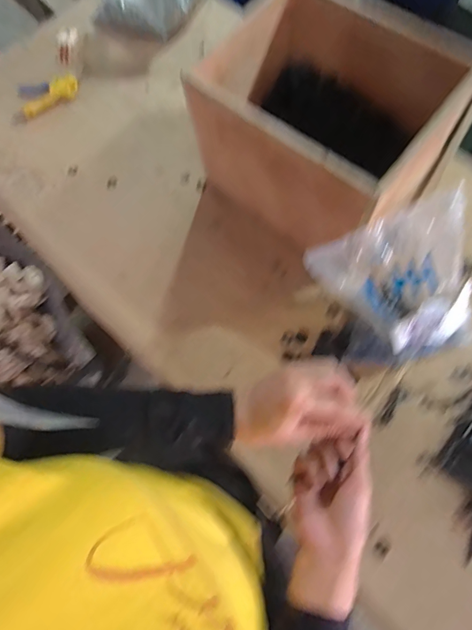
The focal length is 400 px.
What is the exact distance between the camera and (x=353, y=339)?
0.622 metres

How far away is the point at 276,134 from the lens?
494mm

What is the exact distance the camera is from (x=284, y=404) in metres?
0.378

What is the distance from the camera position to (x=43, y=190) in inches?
30.62

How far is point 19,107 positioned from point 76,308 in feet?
2.926

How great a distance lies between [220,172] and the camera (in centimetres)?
71.7

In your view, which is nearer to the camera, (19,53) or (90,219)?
(90,219)

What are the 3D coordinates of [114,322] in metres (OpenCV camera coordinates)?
(-0.208, 0.012, 0.694)

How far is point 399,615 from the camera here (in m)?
0.514

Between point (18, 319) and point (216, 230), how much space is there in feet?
3.385

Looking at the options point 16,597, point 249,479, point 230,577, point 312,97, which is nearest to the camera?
point 16,597

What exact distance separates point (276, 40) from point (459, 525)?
2.537ft

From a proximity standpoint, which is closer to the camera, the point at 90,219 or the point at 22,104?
the point at 90,219

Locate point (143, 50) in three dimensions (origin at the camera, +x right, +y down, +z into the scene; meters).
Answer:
(-0.199, -0.571, 0.839)

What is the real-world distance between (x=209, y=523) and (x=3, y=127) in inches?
33.91

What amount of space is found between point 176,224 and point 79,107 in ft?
1.203

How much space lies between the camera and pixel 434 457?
57.4 centimetres

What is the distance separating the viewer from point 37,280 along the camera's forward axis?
57.28 inches

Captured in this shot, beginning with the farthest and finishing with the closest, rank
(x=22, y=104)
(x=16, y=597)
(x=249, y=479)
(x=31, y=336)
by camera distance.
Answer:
(x=31, y=336)
(x=22, y=104)
(x=249, y=479)
(x=16, y=597)

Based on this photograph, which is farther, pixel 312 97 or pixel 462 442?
pixel 312 97

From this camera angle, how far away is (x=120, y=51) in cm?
84.5

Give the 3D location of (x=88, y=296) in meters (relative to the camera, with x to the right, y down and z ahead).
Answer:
(-0.256, -0.034, 0.701)

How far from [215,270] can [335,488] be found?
1.348 ft
